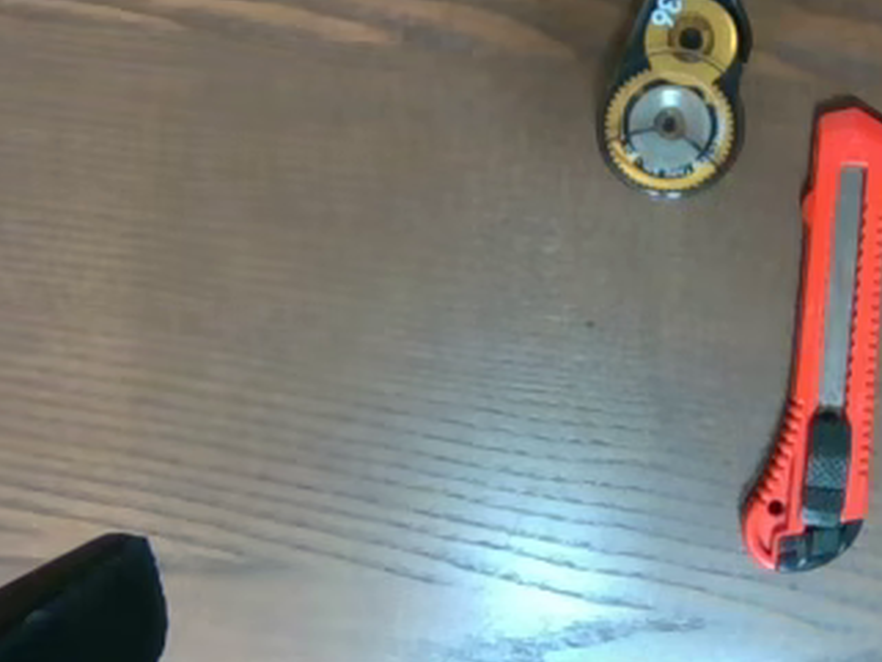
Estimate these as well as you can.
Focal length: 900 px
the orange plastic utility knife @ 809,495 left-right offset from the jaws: 7.7 cm to the right
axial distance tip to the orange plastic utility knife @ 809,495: 15.2 cm
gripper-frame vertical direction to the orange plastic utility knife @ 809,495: down
